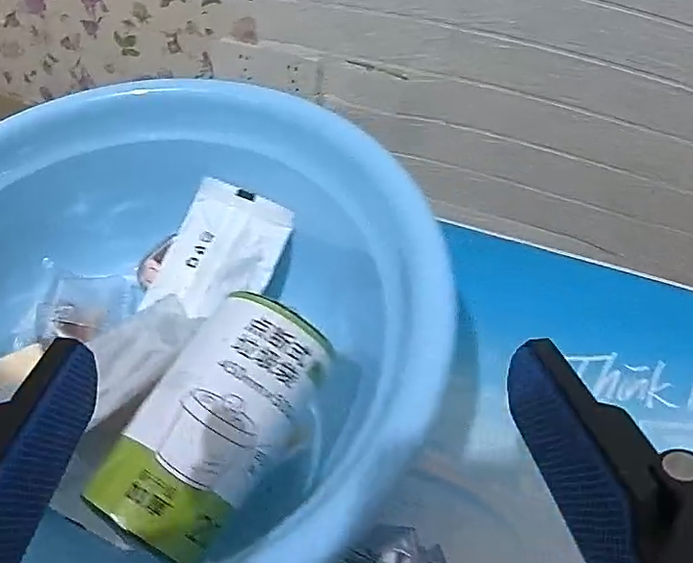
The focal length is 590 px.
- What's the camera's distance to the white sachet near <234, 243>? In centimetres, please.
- 28.1 centimetres
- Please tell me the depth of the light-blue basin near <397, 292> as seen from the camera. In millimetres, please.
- 214 millimetres
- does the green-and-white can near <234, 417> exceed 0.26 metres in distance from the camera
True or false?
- False
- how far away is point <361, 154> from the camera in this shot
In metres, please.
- 0.242 metres
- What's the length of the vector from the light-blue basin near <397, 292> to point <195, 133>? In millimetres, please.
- 141 millimetres
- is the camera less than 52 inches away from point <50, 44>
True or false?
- True
